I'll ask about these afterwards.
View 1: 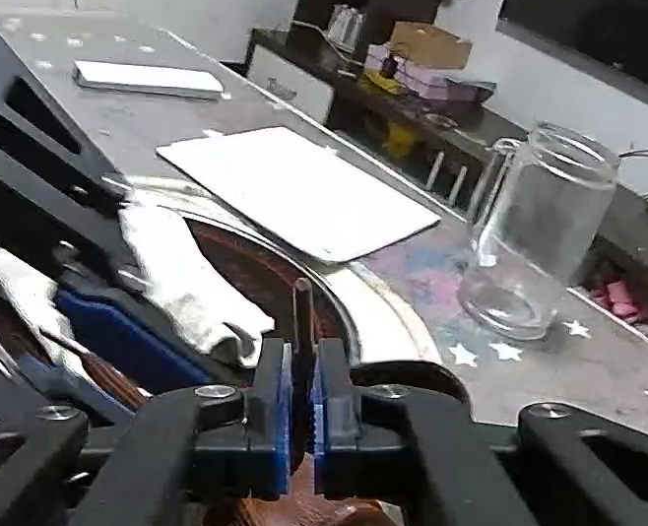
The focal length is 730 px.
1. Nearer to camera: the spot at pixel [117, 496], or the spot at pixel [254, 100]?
That's the spot at pixel [117, 496].
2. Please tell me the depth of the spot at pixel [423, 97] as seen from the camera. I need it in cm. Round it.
Roughly 248 cm.
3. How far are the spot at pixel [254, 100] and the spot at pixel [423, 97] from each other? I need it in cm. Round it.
Just about 177 cm.
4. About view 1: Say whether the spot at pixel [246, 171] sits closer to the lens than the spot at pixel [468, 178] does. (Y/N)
Y
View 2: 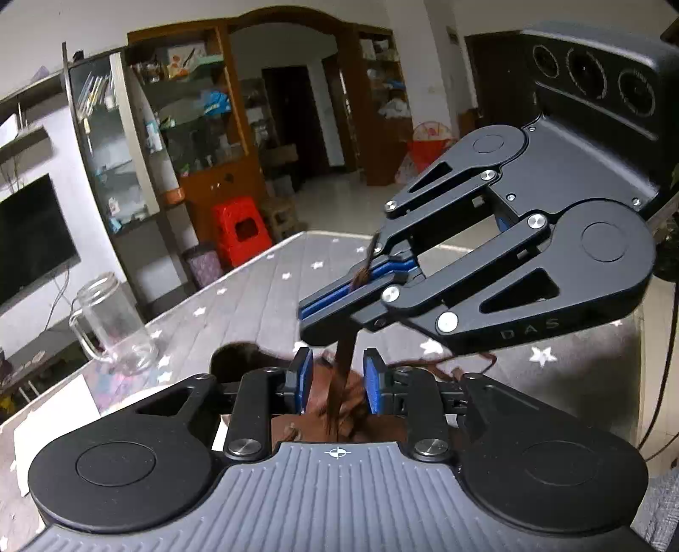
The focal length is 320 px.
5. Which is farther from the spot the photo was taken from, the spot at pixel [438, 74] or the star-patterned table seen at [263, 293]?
The spot at pixel [438, 74], by depth.
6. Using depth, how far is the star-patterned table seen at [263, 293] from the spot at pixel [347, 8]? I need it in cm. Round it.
386 cm or so.
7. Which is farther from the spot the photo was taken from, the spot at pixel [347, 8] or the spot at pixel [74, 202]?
Probably the spot at pixel [347, 8].
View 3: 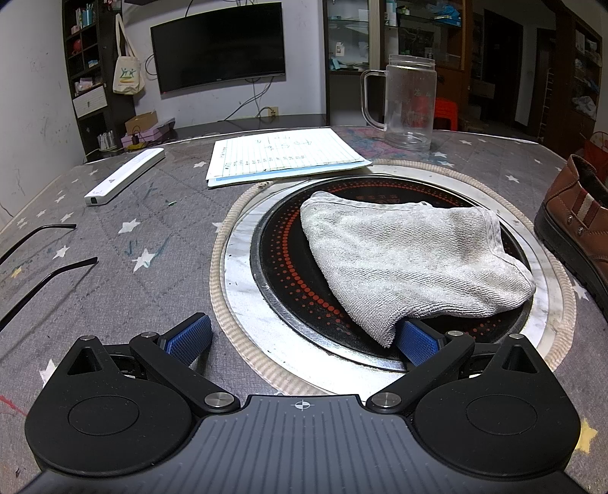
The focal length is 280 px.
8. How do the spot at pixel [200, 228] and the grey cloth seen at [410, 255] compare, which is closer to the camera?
The grey cloth seen at [410, 255].
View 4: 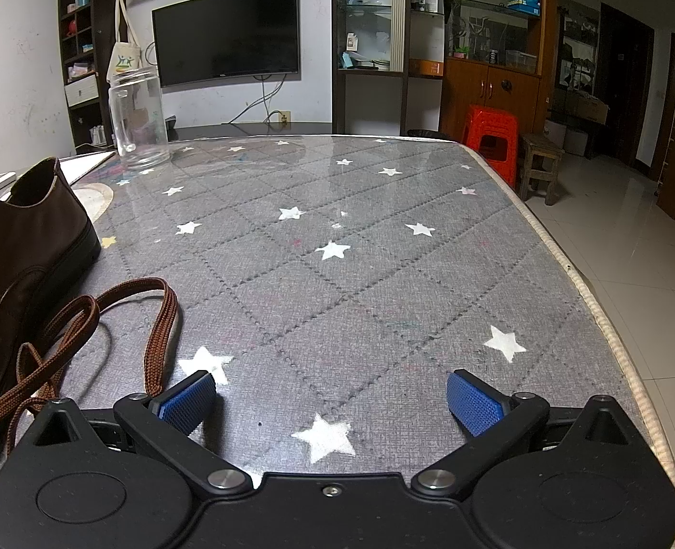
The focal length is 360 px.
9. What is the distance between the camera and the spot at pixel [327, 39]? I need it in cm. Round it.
That's 185 cm.
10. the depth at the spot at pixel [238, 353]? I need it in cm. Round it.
It's about 16 cm away.
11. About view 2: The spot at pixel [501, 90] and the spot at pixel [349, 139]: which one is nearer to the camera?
That would be the spot at pixel [501, 90].
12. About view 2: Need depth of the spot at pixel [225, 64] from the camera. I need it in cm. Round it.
205 cm, roughly.
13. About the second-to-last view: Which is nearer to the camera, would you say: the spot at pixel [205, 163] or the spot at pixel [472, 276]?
The spot at pixel [472, 276] is in front.
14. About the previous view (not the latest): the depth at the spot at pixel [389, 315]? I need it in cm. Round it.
Depth: 13 cm.
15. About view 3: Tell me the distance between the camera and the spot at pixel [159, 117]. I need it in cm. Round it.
195 cm, roughly.
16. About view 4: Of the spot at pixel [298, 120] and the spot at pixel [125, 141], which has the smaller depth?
The spot at pixel [125, 141] is nearer.
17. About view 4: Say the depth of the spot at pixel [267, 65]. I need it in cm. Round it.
Its depth is about 195 cm.
